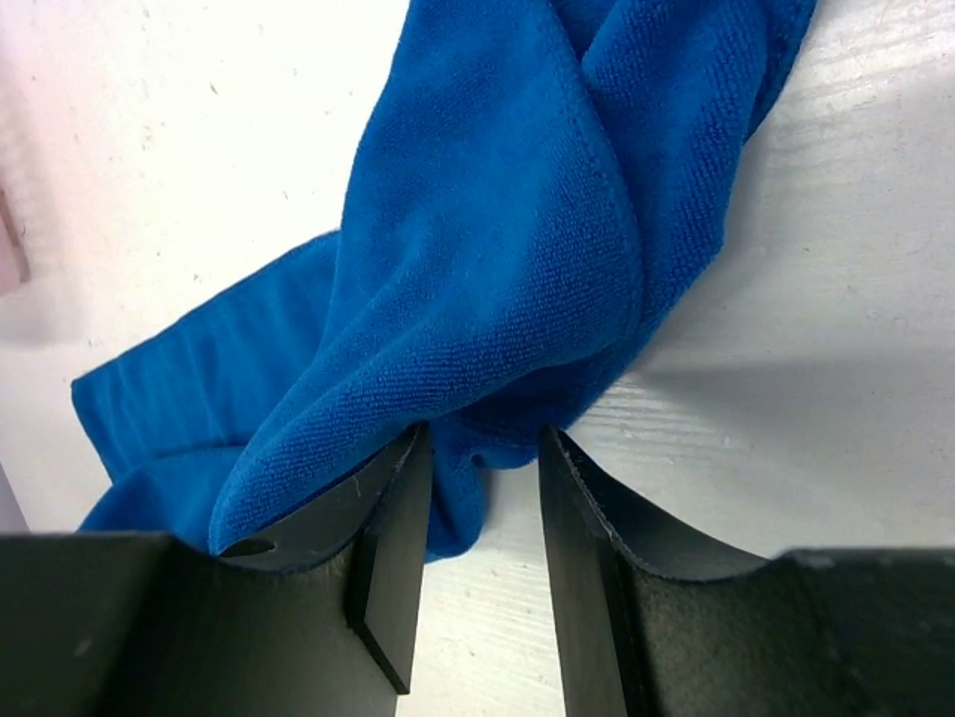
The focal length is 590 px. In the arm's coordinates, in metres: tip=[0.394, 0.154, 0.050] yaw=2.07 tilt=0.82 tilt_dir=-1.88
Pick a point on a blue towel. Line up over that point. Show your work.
Blue towel: pixel (548, 156)
Where the gripper would land: (514, 421)
Error right in the image ≈ 0.012 m
Error up in the image ≈ 0.068 m
Image right, in the arm's axes = (cos(yaw), sin(yaw)) = (cos(2.07), sin(2.07)) = (-0.479, 0.878)
Image up, in the arm's axes = (-sin(yaw), cos(yaw)) = (-0.878, -0.479)
Move = error right × image right + error up × image up = 0.012 × (-0.479, 0.878) + 0.068 × (-0.878, -0.479) = (-0.065, -0.022) m
Goal = tip + move = (0.394, 0.154) + (-0.065, -0.022) = (0.329, 0.132) m
Length of the move = √((-0.065)² + (-0.022)²) = 0.069 m
Already lined up (within 0.02 m)? 0.069 ≥ 0.02, so no
